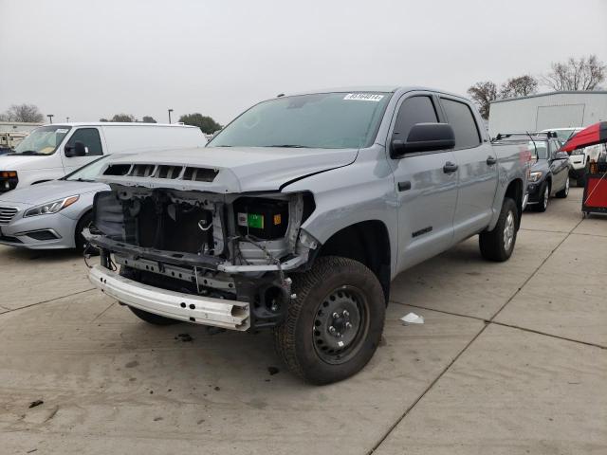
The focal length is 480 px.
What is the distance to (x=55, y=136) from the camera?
9.69 metres

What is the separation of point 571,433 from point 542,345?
1.16 metres

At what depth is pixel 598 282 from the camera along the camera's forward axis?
17.1 feet

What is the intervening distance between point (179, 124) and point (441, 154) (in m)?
8.65

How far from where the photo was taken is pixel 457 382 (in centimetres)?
317

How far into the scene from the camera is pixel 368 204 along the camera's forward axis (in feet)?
10.5

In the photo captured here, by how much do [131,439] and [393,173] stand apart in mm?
2388

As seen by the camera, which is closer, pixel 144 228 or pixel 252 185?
pixel 252 185

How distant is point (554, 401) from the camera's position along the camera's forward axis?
2.92m

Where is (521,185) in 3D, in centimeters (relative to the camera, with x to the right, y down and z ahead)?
(275, -53, 608)

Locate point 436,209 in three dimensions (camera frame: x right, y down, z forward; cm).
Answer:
(113, -16, 407)

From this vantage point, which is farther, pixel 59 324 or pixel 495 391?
pixel 59 324

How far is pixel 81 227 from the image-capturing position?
6551 mm

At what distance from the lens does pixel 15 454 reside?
2553 millimetres

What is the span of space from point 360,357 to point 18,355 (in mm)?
2654

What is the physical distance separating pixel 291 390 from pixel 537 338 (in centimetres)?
205

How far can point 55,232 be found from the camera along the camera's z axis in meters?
6.35

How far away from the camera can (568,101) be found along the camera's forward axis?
2653cm

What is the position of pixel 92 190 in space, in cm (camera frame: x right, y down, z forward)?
(-298, -53, 679)

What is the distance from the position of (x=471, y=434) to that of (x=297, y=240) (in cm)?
142

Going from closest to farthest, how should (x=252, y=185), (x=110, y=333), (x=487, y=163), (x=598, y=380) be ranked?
(x=252, y=185)
(x=598, y=380)
(x=110, y=333)
(x=487, y=163)

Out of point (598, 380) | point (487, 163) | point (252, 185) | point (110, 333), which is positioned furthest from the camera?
point (487, 163)
